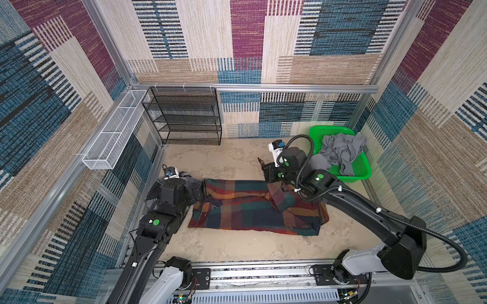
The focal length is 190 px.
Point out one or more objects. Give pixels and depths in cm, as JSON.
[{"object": "white wire mesh tray", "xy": [105, 152], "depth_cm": 71.7}, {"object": "black wire mesh shelf", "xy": [182, 115], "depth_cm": 113.0}]
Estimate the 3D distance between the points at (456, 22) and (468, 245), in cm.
68.6
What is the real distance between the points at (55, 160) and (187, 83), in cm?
60.3
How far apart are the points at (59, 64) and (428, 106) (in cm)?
123.9
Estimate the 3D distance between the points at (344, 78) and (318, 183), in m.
0.712
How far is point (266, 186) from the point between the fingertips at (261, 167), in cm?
7.9
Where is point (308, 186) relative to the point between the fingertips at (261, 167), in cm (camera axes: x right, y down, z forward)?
11.2, 4.4, -22.9
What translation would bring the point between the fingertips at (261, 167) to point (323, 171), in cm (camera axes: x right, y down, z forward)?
16.2, 0.2, -21.1
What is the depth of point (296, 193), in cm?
55.9
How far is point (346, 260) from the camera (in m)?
0.629
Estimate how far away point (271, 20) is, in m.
0.758
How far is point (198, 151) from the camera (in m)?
1.177
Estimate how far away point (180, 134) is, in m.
1.235
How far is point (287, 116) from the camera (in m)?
1.153
